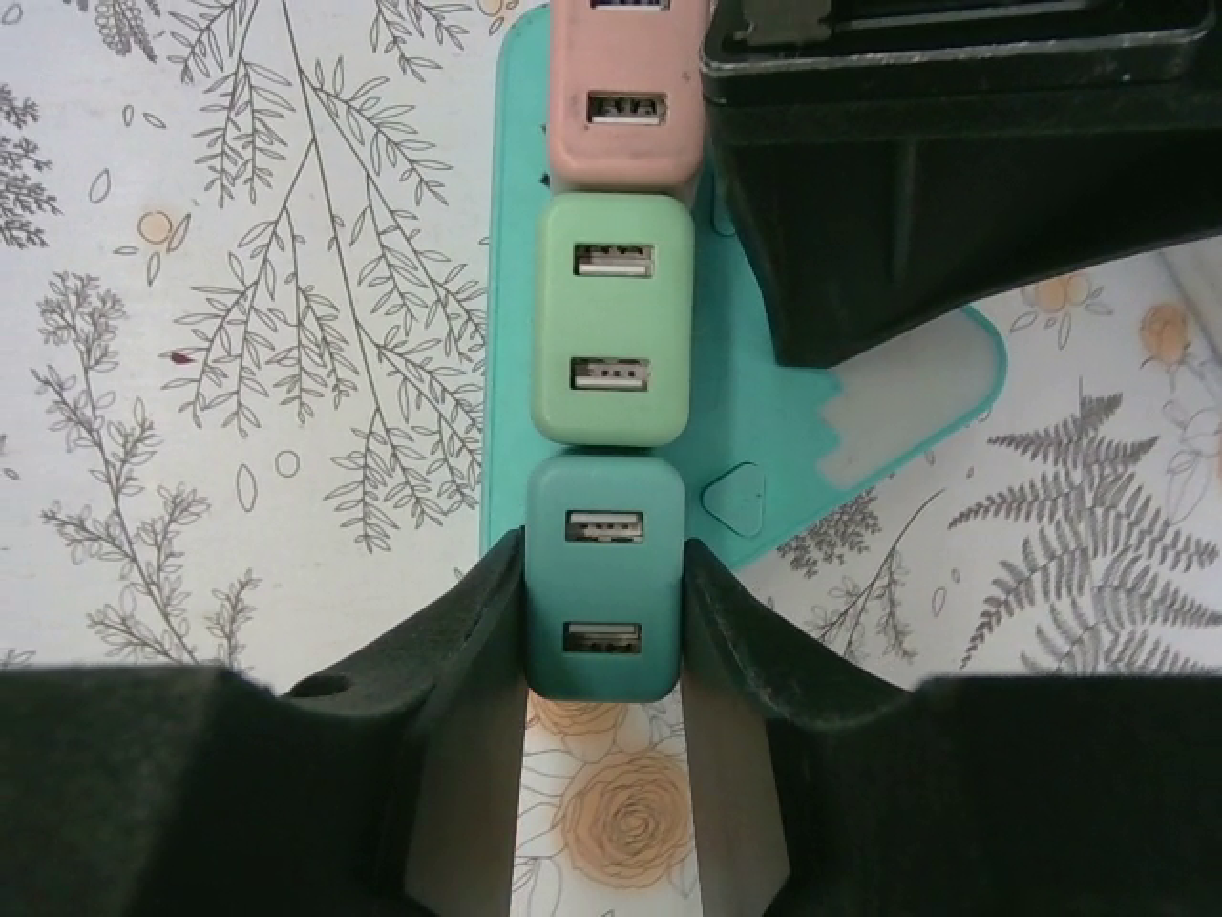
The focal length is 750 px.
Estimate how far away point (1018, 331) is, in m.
0.225
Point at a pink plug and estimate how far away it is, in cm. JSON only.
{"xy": [621, 98], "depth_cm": 12.1}
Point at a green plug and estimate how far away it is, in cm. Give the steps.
Location: (615, 316)
Opposite edges: (608, 443), (616, 193)
Apparent size = √((616 − 608)² + (443 − 193)²) = 250 px
True size ≈ 4.1 cm
Depth = focal length × true size / apparent size = 750 × 4.1 / 250 = 12.3 cm
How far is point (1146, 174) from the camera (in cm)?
9.7
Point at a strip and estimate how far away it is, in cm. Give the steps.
Location: (936, 373)
Opposite edges: (835, 432), (993, 342)
Apparent size = √((993 − 835)² + (432 − 342)²) = 182 px
True size ≈ 4.0 cm
Depth = focal length × true size / apparent size = 750 × 4.0 / 182 = 16.5 cm
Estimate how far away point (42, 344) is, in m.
0.172
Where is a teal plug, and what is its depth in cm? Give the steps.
Location: (606, 575)
Opposite edges: (598, 699), (606, 455)
Apparent size = √((606 − 598)² + (699 − 455)²) = 244 px
True size ≈ 4.2 cm
Depth = focal length × true size / apparent size = 750 × 4.2 / 244 = 12.9 cm
